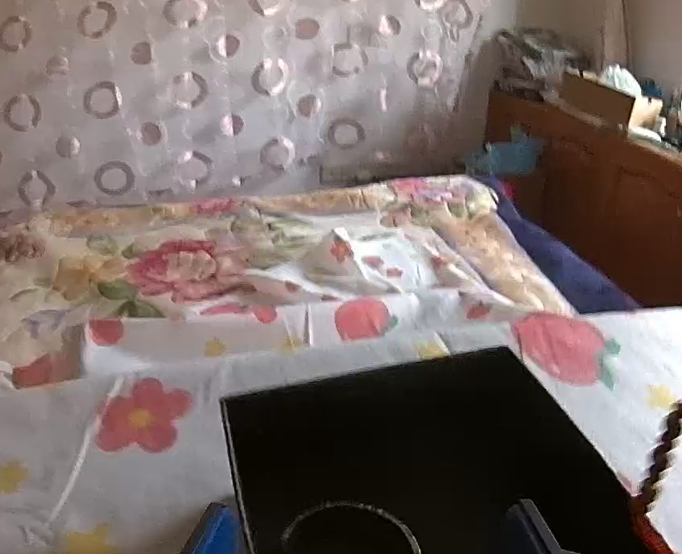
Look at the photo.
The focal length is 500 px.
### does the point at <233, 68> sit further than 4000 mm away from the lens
No.

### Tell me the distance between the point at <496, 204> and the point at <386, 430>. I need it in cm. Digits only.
119.2

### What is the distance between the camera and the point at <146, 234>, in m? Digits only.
1.093

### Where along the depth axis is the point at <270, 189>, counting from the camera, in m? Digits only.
2.012

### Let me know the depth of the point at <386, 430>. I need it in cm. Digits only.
19.9

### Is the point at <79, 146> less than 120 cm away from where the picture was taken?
No.

